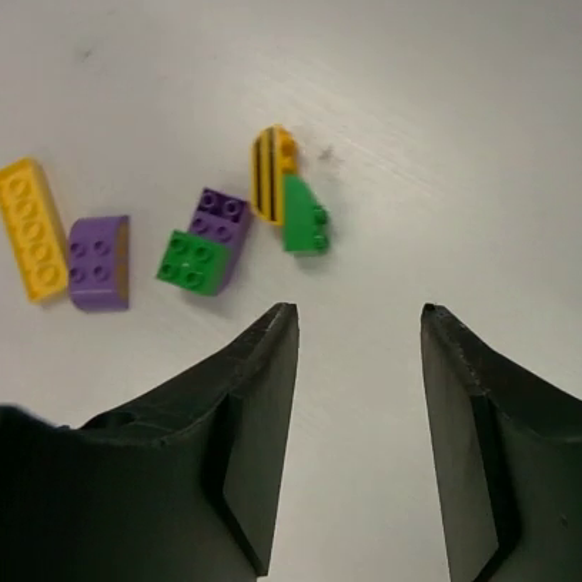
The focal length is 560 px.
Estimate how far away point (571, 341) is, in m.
0.337
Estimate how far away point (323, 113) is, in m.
0.372
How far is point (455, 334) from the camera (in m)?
0.116
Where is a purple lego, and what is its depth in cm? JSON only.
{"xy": [97, 243], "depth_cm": 35.2}
